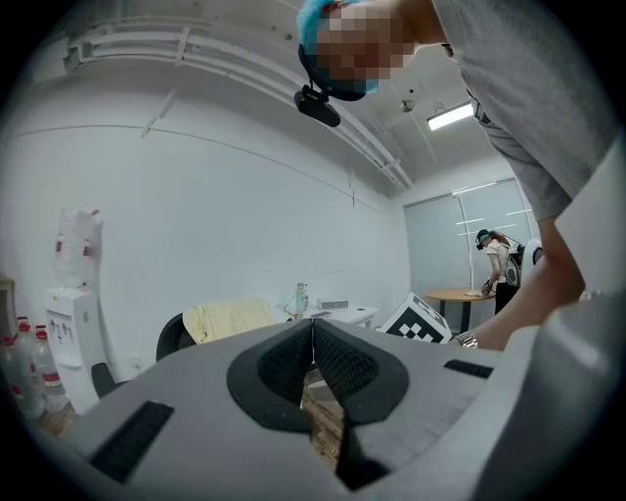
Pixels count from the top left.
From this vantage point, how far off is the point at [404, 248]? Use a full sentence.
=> From where the picture was taken, the point at [404, 248] is about 2.49 m away.
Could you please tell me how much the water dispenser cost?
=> Sorry, the photo can't show that.
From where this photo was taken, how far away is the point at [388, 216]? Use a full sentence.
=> The point at [388, 216] sits 2.71 m from the camera.
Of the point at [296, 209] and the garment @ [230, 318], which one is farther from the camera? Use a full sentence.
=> Of the garment @ [230, 318] and the point at [296, 209], the more distant from the viewpoint is the point at [296, 209].
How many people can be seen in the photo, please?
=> There are two people in the photo.
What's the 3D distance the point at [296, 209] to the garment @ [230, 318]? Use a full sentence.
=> As the crow flies, the point at [296, 209] to the garment @ [230, 318] is 1.30 m.
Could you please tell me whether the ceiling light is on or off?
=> It is on.
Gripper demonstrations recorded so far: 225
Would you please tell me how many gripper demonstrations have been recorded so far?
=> So far, 225 gripper demonstrations have been recorded.
